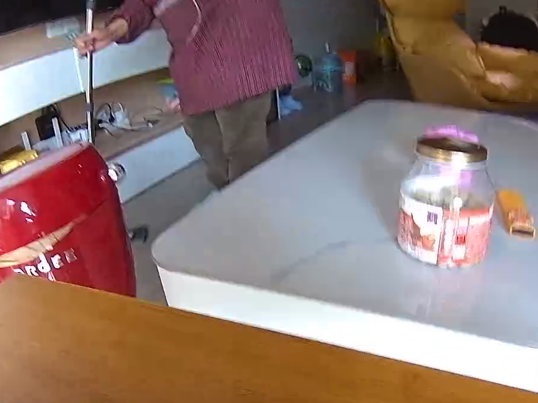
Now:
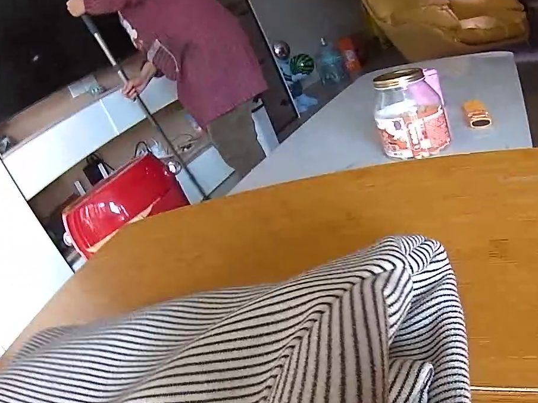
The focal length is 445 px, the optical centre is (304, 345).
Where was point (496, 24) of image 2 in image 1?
[521, 85]
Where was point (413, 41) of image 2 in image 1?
[428, 77]
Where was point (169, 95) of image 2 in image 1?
[151, 61]
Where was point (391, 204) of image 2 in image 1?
out of view
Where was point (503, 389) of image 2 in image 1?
out of view
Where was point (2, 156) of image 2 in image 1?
out of view
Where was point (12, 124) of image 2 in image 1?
out of view
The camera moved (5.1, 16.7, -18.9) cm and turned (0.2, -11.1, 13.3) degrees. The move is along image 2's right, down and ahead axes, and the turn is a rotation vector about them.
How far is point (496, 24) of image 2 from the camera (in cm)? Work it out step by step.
In image 1: (521, 85)
Lens distortion: too large to triangulate
Depth ≈ 163.4 cm
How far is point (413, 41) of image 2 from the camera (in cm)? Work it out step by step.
In image 1: (428, 77)
Lens distortion: too large to triangulate
Depth ≈ 184.3 cm
